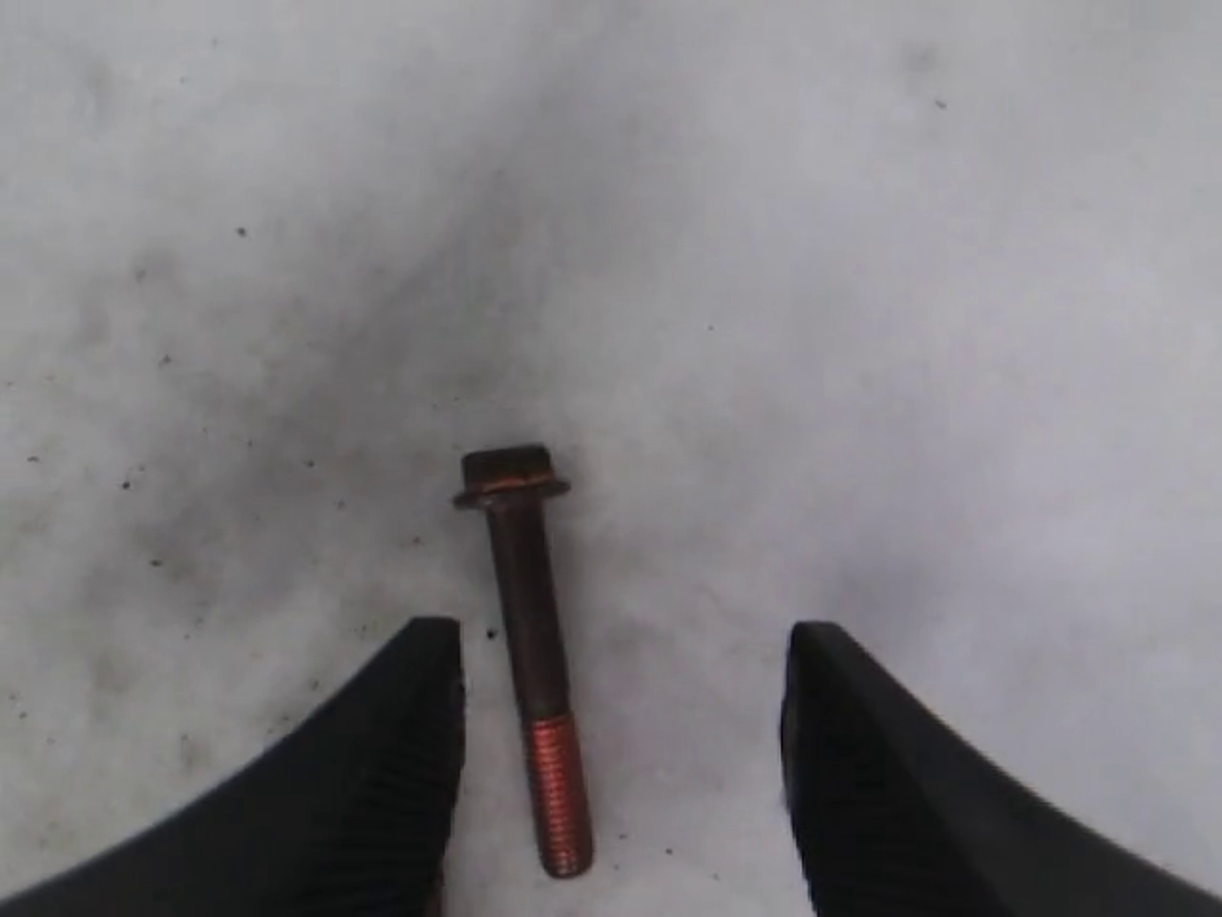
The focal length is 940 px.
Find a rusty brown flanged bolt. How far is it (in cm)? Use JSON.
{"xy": [526, 639], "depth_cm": 16.0}
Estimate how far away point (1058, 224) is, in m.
0.20
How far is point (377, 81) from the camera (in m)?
0.18
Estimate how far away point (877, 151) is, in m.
0.20
